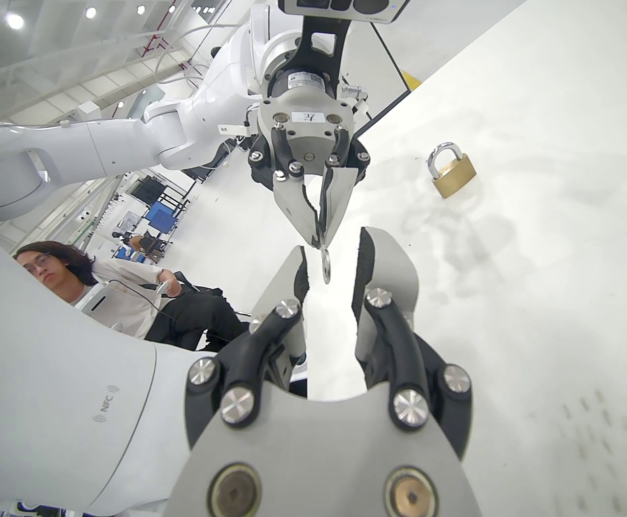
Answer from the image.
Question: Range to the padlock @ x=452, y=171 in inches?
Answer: Roughly 10.5 inches

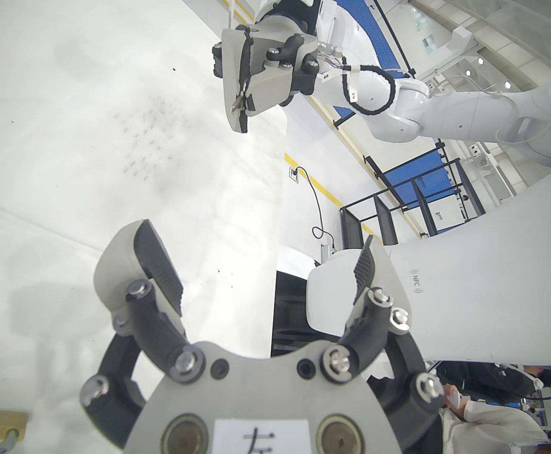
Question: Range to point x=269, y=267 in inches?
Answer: Roughly 14.1 inches

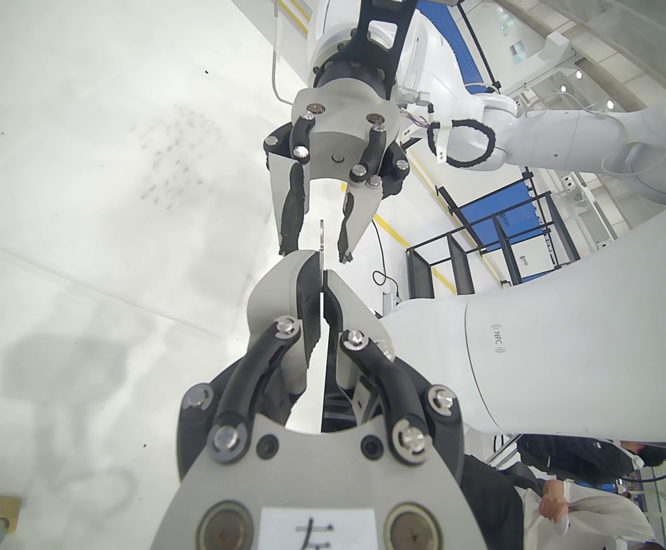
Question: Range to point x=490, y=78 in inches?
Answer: Roughly 99.7 inches

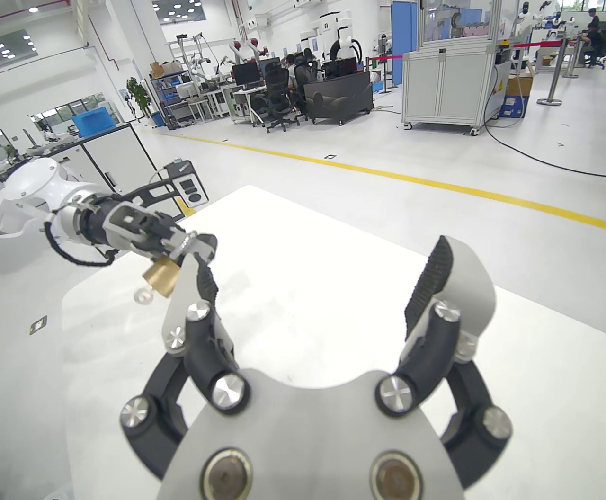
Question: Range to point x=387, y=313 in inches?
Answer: Roughly 13.2 inches

